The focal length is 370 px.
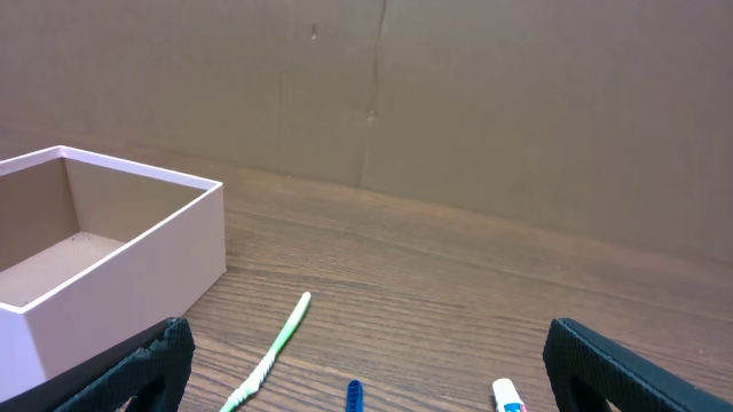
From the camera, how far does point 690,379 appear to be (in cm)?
34.7

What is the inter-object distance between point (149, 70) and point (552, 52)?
0.629m

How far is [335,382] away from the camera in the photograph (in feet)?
0.962

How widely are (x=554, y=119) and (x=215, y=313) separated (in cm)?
50.8

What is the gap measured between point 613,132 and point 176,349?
0.612m

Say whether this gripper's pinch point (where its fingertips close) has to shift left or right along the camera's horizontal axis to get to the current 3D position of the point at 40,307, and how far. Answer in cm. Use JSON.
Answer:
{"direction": "left", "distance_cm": 17.0}

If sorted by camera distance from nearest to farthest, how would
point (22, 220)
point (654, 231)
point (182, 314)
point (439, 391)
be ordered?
point (439, 391), point (182, 314), point (22, 220), point (654, 231)

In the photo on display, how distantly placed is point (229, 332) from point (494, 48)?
0.482 m

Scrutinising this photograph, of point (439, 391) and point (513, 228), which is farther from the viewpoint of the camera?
point (513, 228)

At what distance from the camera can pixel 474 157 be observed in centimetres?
58.0

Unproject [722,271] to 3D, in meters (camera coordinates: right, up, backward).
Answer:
(0.532, -0.100, -0.546)

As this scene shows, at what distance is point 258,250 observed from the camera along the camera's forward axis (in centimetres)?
43.9

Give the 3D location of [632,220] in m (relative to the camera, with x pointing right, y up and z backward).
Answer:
(0.421, -0.025, -0.575)

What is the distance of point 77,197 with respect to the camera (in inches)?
15.65

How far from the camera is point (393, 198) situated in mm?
623

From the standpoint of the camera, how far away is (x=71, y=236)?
1.336ft

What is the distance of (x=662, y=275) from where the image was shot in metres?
0.516

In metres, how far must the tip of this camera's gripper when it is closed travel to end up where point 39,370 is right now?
0.219

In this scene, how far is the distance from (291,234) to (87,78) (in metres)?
0.502

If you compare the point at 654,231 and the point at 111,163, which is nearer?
the point at 111,163

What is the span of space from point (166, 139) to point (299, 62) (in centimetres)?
29.5

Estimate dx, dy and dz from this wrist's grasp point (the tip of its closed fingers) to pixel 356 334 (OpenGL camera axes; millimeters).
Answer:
(-6, -85, -246)

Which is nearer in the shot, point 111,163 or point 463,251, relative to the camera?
point 111,163

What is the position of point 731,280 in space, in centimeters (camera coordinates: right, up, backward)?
(52.3, -10.9, -52.5)

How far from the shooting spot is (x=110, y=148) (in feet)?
2.123

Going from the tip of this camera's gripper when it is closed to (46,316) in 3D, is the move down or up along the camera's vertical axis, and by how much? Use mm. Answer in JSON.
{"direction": "down", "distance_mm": 26}

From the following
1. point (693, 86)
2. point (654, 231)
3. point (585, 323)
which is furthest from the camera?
point (654, 231)
